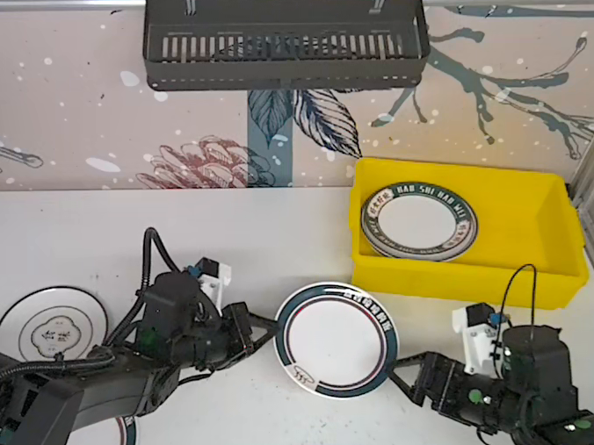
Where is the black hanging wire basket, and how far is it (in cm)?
(213, 45), 110.4 cm
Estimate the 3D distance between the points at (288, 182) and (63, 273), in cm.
47.0
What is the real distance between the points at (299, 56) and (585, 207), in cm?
67.5
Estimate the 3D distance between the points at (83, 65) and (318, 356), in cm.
62.7
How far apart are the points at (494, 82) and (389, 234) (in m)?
0.328
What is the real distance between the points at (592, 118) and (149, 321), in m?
0.919
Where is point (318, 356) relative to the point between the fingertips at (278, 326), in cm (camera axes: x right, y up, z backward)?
5.8, -4.4, 0.0
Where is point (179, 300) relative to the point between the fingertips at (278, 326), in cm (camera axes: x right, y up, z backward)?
-12.5, 5.0, 16.4
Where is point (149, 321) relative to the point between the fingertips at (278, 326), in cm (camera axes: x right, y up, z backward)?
-16.1, 2.5, 15.8
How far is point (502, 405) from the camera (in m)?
0.718
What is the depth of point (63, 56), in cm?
106.3
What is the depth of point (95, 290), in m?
1.100
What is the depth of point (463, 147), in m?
1.231
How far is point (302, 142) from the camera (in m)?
1.223
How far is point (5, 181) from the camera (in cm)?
127.4
